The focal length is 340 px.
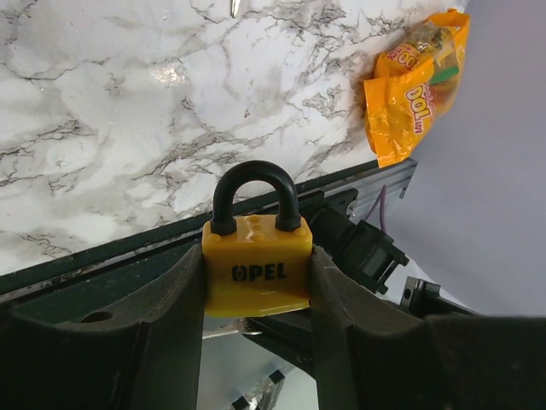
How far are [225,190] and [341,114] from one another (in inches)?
14.12

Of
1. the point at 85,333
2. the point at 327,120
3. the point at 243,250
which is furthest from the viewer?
the point at 327,120

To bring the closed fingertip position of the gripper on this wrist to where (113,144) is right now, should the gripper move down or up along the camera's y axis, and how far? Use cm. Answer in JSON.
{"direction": "up", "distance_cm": 6.9}

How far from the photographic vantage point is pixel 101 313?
0.07 metres

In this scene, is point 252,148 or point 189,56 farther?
point 252,148

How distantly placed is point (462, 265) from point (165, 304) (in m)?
0.74

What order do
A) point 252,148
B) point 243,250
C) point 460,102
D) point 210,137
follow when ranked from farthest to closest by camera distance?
point 460,102, point 252,148, point 210,137, point 243,250

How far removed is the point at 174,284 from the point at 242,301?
45mm

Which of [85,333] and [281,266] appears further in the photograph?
[281,266]

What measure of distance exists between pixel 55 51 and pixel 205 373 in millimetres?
530

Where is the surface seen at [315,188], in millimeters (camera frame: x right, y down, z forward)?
(61, -31, 509)

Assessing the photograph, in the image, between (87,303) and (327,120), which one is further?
(327,120)

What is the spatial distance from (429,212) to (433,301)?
58.2cm

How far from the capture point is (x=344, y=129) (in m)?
0.47

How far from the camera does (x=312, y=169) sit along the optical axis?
0.47 metres

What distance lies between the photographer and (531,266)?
59.5 cm

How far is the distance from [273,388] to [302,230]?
77.5 centimetres

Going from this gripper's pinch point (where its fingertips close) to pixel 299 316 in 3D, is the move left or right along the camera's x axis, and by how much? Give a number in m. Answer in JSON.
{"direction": "right", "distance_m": 0.019}

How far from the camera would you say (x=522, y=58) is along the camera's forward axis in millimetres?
517

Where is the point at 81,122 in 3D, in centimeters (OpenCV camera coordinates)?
(-13.9, -6.2, 23.8)

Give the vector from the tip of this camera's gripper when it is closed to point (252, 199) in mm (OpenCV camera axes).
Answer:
(-21, -31, 267)

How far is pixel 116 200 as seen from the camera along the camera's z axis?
290 mm

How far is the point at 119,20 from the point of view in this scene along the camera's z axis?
8.66 inches

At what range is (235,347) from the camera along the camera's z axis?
0.60 m

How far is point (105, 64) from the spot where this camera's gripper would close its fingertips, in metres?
0.18

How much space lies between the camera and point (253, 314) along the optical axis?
0.455 feet

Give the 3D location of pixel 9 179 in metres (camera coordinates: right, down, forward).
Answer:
(-0.182, -0.020, 0.226)
